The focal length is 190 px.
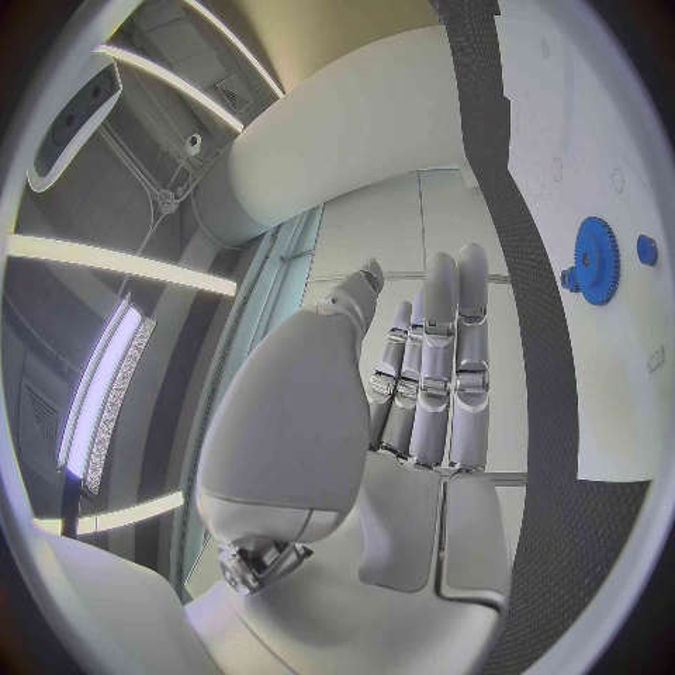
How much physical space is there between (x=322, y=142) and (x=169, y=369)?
1.640 meters

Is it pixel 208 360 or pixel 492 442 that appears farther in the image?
pixel 208 360

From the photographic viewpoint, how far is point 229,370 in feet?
4.598

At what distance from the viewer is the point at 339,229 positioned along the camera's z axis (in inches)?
57.12

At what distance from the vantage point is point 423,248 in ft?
3.545

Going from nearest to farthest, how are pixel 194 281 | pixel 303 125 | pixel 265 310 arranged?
1. pixel 303 125
2. pixel 194 281
3. pixel 265 310

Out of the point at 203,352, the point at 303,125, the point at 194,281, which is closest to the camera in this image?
the point at 303,125

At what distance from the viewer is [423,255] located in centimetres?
105.0

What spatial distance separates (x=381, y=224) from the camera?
1.287 metres

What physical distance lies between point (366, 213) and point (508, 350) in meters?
1.249

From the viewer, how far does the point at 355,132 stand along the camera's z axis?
2.765 feet

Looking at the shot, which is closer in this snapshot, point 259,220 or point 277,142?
point 277,142

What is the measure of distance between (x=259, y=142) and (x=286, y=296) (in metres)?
1.145

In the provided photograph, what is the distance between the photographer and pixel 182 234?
4.976 ft

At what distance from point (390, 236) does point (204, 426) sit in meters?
1.670

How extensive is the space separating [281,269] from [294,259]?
0.174 metres

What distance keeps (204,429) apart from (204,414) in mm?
89

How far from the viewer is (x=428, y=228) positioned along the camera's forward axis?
111.8cm

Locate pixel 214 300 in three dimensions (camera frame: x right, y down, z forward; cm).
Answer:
(-114.8, -28.1, 151.2)

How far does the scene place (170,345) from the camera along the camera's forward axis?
3.734 feet

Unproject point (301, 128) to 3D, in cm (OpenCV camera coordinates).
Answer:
(-23.4, -100.2, 87.0)

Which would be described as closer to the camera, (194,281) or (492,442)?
(492,442)

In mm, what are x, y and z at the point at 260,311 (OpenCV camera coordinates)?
(-796, -218, 1806)
